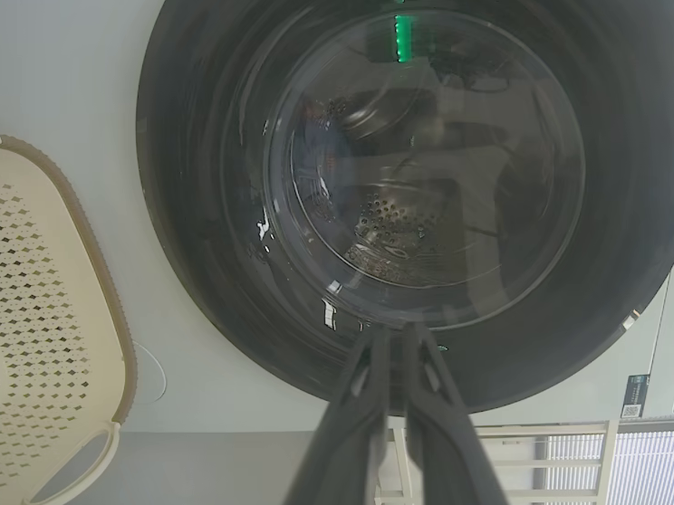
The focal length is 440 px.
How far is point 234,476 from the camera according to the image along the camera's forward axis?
37.40 inches

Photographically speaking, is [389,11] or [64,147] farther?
[64,147]

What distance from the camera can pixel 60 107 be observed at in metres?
0.44

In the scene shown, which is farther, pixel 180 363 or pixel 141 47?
pixel 180 363

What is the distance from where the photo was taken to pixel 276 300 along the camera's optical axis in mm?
452

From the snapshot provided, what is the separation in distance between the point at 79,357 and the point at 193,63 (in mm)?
333

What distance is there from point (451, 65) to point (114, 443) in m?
0.46

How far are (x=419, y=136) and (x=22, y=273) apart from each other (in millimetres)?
419

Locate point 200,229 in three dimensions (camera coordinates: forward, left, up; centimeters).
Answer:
(42.6, 12.1, 2.0)

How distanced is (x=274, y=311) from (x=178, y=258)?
0.330 feet

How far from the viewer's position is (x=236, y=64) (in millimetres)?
367

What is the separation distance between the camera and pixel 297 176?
440mm

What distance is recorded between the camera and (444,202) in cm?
42.1

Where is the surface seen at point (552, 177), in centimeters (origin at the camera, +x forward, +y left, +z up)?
(37.8, -19.4, 6.8)

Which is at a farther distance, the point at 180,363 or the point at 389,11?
the point at 180,363

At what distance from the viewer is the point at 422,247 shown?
444 mm

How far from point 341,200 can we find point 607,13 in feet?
0.87

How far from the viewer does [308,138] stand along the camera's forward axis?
42.0cm

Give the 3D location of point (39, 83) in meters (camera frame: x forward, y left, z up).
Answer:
(0.439, 0.262, 0.149)

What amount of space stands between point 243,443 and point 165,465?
10.73 inches

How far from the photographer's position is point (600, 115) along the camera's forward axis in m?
0.33

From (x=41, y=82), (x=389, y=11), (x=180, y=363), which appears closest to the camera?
(x=389, y=11)

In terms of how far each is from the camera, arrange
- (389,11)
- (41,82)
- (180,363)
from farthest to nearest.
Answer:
1. (180,363)
2. (41,82)
3. (389,11)
